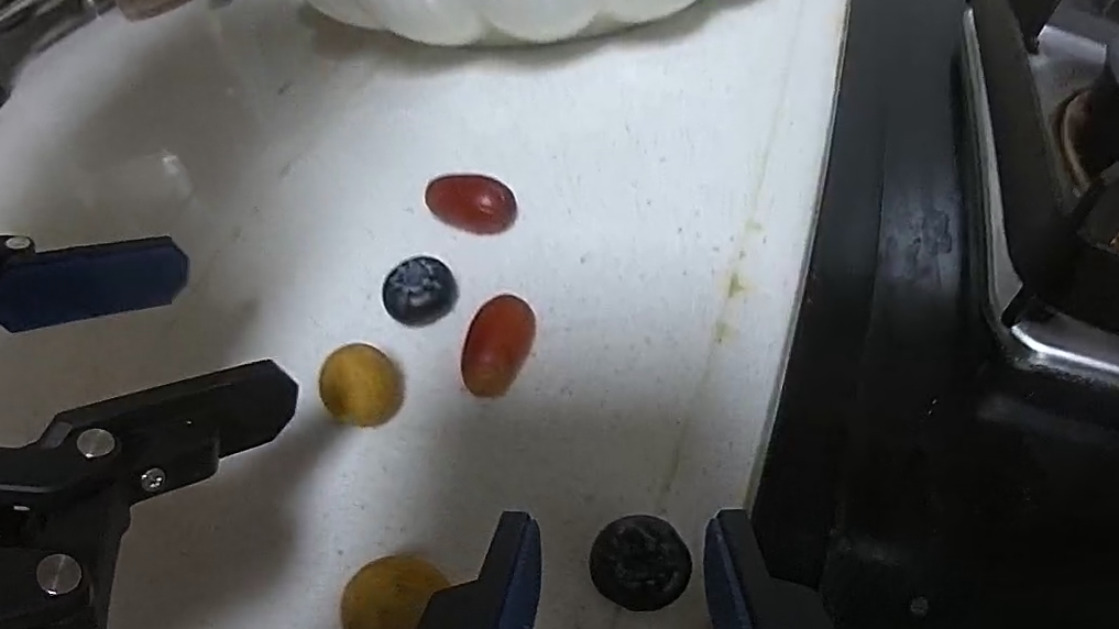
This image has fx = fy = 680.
To help someone find the yellow fruit at column 388, row 596, should I tell them to look left of the dark round fruit at column 639, row 561 in the image?
=> Yes
In a per-half count of items, which half's total, left or right, does the yellow fruit at column 388, row 596 not add to?
=> Right
